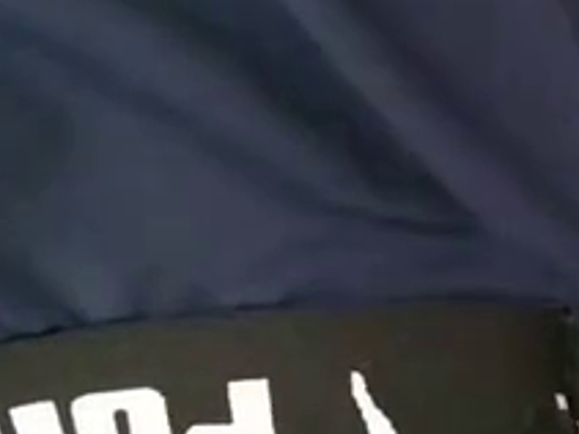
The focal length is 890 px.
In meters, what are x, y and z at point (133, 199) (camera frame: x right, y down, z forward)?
(-0.027, -0.003, 0.172)

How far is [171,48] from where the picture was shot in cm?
16.2

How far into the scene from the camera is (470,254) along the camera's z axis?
0.165 metres

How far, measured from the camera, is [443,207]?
0.163 m

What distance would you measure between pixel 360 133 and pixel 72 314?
0.064 meters

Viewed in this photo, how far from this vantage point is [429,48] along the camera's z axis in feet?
0.521

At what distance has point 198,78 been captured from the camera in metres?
0.162

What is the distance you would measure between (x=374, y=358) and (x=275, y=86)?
5.3 cm

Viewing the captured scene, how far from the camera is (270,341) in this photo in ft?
0.570

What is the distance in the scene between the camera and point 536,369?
0.528ft

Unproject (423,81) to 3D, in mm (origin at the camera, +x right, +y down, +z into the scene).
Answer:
(24, -24, 160)

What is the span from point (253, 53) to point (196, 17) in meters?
0.011

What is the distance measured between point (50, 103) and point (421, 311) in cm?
7.4

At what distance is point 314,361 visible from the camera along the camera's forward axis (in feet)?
0.565

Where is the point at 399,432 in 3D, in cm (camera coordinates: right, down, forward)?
(2.1, 4.1, 16.8)

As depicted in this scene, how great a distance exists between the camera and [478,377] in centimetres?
16.4
